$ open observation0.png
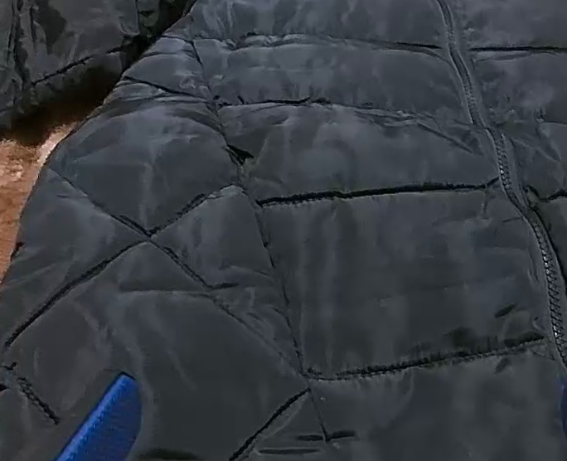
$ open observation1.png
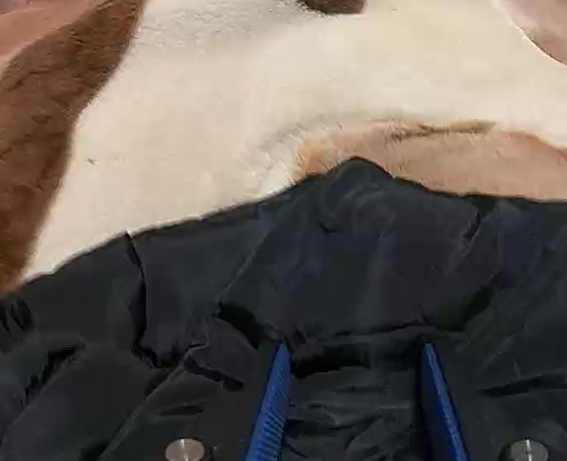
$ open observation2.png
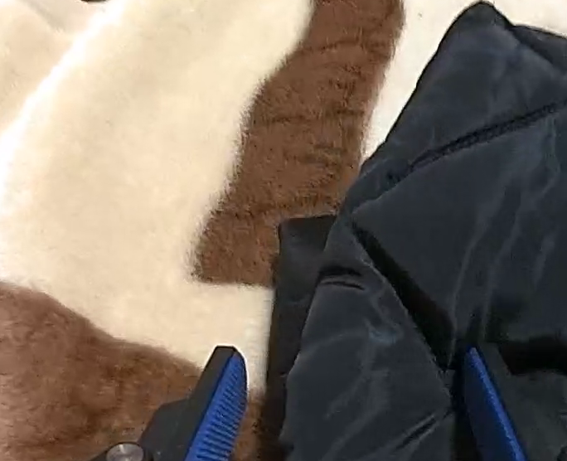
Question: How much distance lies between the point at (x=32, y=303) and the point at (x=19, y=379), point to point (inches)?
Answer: 1.1 inches.

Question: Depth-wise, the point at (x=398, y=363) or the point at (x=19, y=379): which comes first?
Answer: The point at (x=398, y=363).

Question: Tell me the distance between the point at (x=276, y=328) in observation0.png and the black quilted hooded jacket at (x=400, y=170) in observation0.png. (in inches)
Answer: 3.9 inches.

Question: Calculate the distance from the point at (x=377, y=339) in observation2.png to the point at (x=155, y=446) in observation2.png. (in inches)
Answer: 2.2 inches.

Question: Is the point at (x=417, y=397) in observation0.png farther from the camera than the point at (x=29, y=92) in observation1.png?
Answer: Nope.

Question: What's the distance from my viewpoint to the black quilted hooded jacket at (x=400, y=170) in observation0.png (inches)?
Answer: 9.7 inches.

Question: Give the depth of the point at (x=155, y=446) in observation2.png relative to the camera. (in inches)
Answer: 3.3 inches.

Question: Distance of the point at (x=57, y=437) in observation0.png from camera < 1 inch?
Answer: Nope.

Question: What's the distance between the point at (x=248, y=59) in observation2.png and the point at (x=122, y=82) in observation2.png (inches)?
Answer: 2.7 inches.

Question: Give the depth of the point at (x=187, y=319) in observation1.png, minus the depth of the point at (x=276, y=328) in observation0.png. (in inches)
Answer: -2.3 inches.

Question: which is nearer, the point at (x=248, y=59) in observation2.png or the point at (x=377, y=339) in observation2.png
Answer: The point at (x=377, y=339) in observation2.png.

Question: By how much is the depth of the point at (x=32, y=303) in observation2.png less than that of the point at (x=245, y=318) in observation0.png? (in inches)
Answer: 1.5 inches.

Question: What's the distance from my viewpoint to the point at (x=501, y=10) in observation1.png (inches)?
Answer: 12.0 inches.

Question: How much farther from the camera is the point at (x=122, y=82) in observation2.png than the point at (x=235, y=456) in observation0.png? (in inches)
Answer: 2.3 inches.

